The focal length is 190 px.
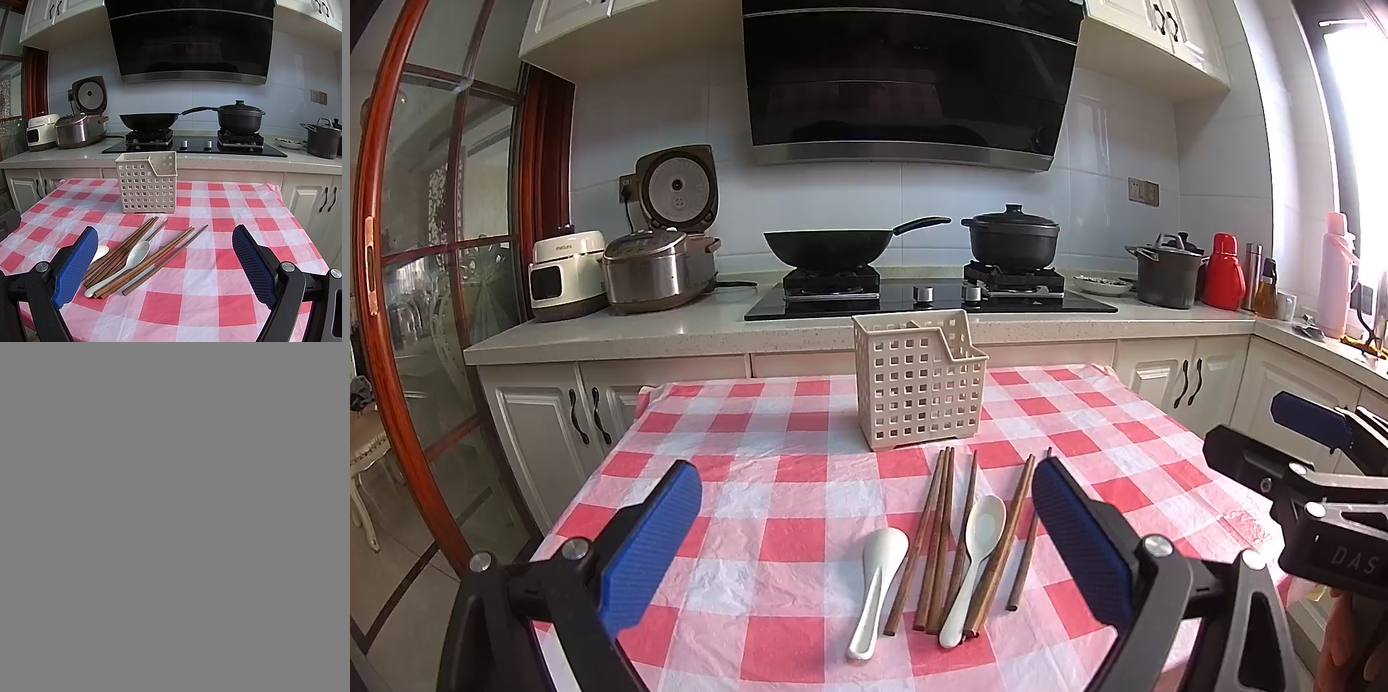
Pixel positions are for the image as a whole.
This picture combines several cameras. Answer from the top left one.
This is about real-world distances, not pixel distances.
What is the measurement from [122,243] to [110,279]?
0.102m

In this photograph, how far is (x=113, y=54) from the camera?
3.624 ft

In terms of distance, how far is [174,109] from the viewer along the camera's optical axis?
1.198 m

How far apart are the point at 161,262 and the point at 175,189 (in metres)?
0.195

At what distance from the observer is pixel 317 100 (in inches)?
40.05

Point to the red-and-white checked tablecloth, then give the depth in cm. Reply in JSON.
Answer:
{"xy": [225, 222], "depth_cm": 43.9}

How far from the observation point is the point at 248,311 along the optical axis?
20.3 centimetres

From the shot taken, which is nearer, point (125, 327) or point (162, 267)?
point (125, 327)

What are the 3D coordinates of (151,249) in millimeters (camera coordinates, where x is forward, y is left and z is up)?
(352, 40, -158)

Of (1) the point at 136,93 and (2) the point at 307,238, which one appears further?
(1) the point at 136,93

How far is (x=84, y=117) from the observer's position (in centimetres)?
92.2

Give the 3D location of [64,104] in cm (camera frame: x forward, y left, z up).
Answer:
(126.6, 85.3, 54.9)

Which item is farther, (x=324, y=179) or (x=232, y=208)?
(x=324, y=179)

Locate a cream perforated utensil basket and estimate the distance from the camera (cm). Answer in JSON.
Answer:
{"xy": [147, 185], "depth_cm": 45.6}

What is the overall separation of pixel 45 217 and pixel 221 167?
0.607 meters

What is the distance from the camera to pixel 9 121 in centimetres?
104.8

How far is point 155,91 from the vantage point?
1170mm

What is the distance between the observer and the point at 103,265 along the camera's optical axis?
0.988 ft

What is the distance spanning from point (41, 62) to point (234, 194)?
1733 mm
